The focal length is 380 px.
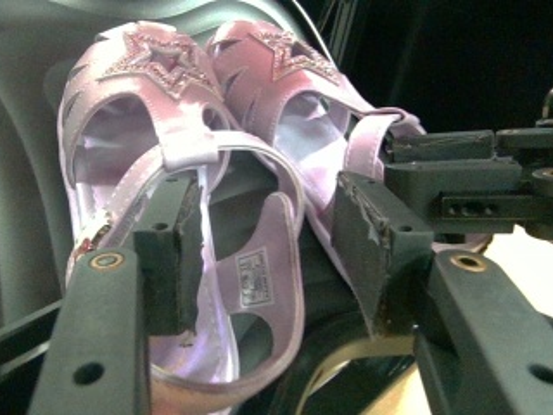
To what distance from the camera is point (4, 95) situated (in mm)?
158

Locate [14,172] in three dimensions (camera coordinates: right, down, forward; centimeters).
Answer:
(-10.9, -1.5, 14.6)

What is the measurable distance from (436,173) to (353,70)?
1570mm

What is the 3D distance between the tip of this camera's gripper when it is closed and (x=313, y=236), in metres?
0.09

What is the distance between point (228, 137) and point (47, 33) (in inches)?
5.78

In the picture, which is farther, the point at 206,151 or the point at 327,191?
the point at 327,191

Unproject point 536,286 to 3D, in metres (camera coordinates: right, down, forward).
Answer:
(0.261, 0.079, 0.400)

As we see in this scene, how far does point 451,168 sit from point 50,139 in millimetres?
164

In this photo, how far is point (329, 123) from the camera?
20.4 cm

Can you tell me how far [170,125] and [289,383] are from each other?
0.10 metres

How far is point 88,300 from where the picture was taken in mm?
60

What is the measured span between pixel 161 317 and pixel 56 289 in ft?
0.27

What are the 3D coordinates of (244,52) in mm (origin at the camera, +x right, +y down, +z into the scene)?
(-17, -80, 193)

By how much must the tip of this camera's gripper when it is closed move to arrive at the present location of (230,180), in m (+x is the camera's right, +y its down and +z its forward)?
(-0.024, -0.016, 0.079)

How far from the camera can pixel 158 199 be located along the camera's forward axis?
8.5 cm

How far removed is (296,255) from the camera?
113mm

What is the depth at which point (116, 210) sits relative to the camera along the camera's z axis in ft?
0.31

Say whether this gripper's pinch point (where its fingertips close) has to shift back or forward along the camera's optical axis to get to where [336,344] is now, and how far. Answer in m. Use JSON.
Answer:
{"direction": "forward", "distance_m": 0.053}

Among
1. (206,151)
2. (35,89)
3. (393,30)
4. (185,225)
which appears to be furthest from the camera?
(393,30)

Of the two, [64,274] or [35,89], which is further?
[35,89]

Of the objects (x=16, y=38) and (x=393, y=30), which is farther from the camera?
(x=393, y=30)

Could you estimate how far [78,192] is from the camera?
0.14 m

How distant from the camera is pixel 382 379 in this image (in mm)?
268

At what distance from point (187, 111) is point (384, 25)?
59.67 inches

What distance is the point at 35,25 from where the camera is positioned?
18.2 centimetres

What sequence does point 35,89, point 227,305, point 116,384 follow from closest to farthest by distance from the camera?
point 116,384 → point 227,305 → point 35,89

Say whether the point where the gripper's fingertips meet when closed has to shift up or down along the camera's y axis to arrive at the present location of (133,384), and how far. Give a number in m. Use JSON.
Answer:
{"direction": "down", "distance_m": 0.021}
